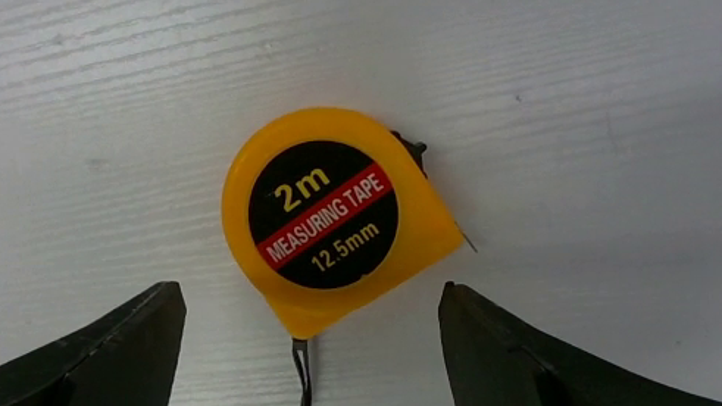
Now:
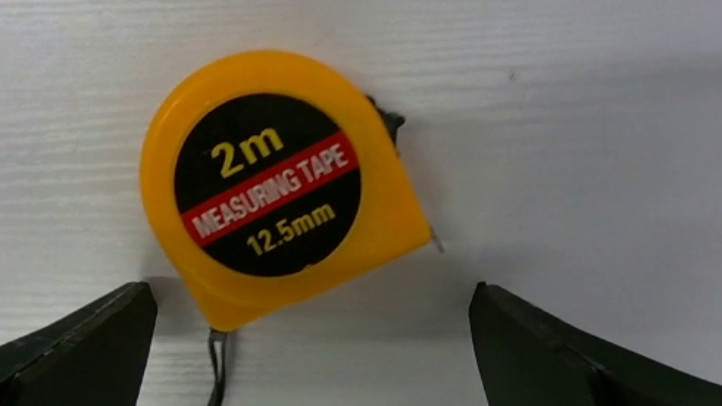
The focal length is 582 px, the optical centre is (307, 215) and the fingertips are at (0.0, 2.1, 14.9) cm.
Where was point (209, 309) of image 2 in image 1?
[288, 322]
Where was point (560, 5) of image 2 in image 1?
[549, 32]
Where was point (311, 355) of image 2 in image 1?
[381, 358]
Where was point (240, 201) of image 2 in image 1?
[302, 229]
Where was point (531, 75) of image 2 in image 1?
[534, 94]
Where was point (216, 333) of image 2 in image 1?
[298, 342]
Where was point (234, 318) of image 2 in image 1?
[309, 327]
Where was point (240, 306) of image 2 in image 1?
[313, 316]
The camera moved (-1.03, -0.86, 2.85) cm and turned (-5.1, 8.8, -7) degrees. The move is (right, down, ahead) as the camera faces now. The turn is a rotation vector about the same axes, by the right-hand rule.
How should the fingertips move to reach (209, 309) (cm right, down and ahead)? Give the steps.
Match in image 1: (288, 322)
Lens distortion: small
With the camera's turn undone = (288, 322) rotated by (5.1, -8.8, 7) degrees = (188, 262)
Parallax in y = 262 - 309 = -47 px
Pixels from centre = 262 - 215 = 47 px
Depth = (focal length * move down - pixels from centre * move ahead) / parallax = (582 * (-0.86) - 47 * 2.85) / (-47) = (-500.52 - 133.95) / (-47) = -634.47 / (-47) = 13.5 cm
Right of the camera = (x - centre x) * depth / focal length = (209 - 307) * 13.5 / 582 = -2.3 cm
Down from the camera = (y - centre y) * depth / focal length = (309 - 215) * 13.5 / 582 = 2.2 cm
From the fingertips = (right, down, depth) - fingertips = (-2.3, 2.2, 13.5) - (0.0, 2.1, 14.9) = (-2.3, 0.1, -1.4) cm
Between the fingers? maybe
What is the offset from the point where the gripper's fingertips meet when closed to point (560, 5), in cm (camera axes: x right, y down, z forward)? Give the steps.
Match in image 1: (549, 32)
Lens distortion: small
With the camera's turn undone = (549, 32) rotated by (5.1, -8.8, 7) degrees = (478, 10)
Parallax in x = 478 - 560 = -82 px
Pixels from centre = 478 - 307 = 171 px
Depth = (focal length * move right - pixels from centre * move ahead) / parallax = (582 * (-1.03) - 171 * 2.85) / (-82) = (-599.46 - 487.35) / (-82) = -1086.81 / (-82) = 13.3 cm
Right of the camera ~ 5.9 cm
Down from the camera ~ -4.9 cm
From the fingertips = (right, down, depth) - fingertips = (5.9, -4.9, 13.3) - (0.0, 2.1, 14.9) = (5.9, -7.0, -1.6) cm
Between the fingers? no
